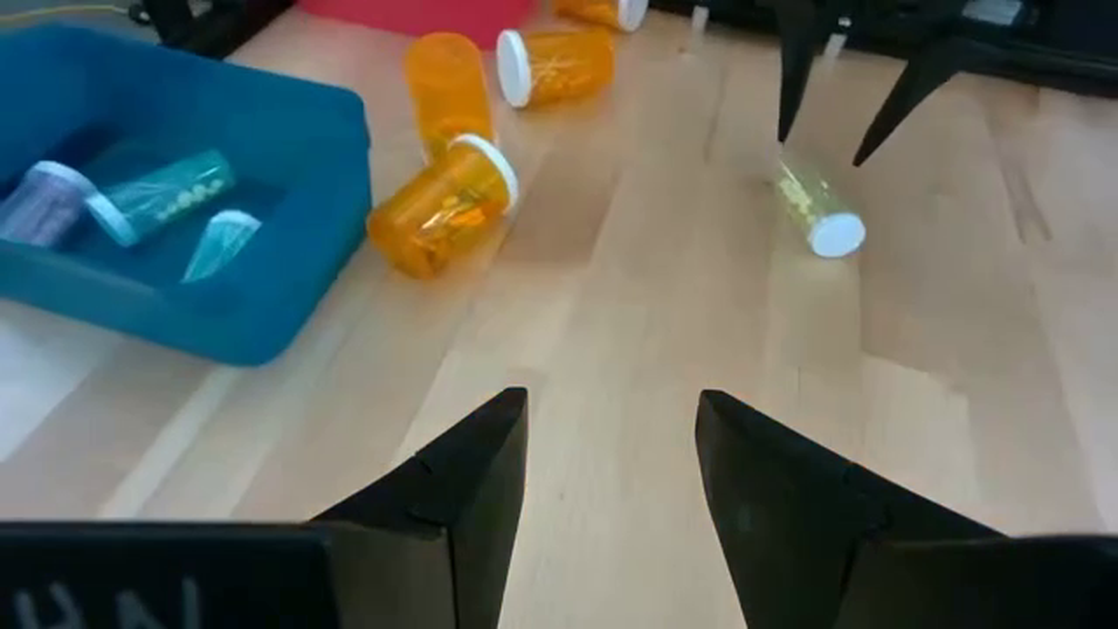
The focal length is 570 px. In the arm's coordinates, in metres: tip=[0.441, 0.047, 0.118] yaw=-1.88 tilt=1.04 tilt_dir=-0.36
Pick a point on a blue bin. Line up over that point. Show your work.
Blue bin: at (117, 103)
Where the gripper would land: (567, 590)
Gap right in the picture ≈ -0.248 m
Gap up in the picture ≈ 0.230 m
Picture right, in the arm's axes = (cos(yaw), sin(yaw)) = (cos(-1.88), sin(-1.88)) = (-0.304, -0.953)
Picture up, in the arm's axes = (-sin(yaw), cos(yaw)) = (0.953, -0.304)
Move = gap right · picture right + gap up · picture up = -0.248 · (-0.304, -0.953) + 0.230 · (0.953, -0.304) = (0.295, 0.166) m
Goal = tip + move = (0.441, 0.047) + (0.295, 0.166) = (0.736, 0.213) m
Distance to move = √(0.295² + 0.166²) = 0.338 m
Lined up before the move (within 0.02 m)? 0.338 ≥ 0.02, so no
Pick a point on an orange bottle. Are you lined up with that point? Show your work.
Orange bottle: at (444, 69)
Where the gripper would land: (567, 590)
Gap right in the picture ≈ -0.067 m
Gap up in the picture ≈ 0.222 m
Picture right, in the arm's axes = (cos(yaw), sin(yaw)) = (cos(-1.88), sin(-1.88)) = (-0.304, -0.953)
Picture up, in the arm's axes = (-sin(yaw), cos(yaw)) = (0.953, -0.304)
Move = gap right · picture right + gap up · picture up = -0.067 · (-0.304, -0.953) + 0.222 · (0.953, -0.304) = (0.232, -0.004) m
Goal = tip + move = (0.441, 0.047) + (0.232, -0.004) = (0.673, 0.043) m
Distance to move = √(0.232² + (-0.004)²) = 0.232 m
Lined up (within 0.02 m)? 0.232 ≥ 0.02, so no
